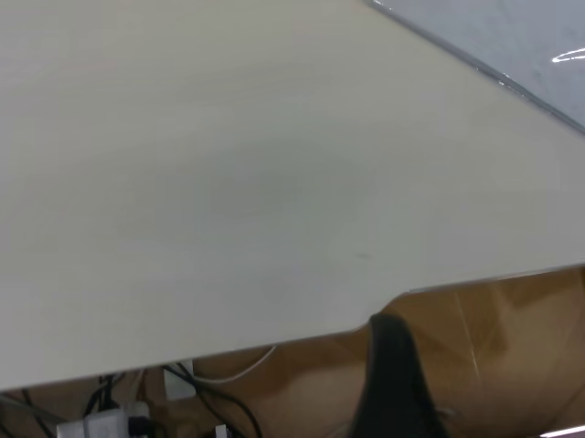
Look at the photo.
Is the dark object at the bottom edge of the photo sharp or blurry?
It is blurry.
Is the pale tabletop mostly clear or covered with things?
Mostly clear.
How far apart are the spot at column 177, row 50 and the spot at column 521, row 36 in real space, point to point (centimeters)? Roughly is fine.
31
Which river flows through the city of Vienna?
The Danube flows through Vienna.
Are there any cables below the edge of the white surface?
Yes, there are cables below its edge.
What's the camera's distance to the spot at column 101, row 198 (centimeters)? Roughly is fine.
46
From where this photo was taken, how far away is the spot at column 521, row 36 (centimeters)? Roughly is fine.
52
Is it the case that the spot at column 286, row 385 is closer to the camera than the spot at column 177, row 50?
nope
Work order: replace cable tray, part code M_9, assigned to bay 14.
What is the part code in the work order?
The part code is M_9.
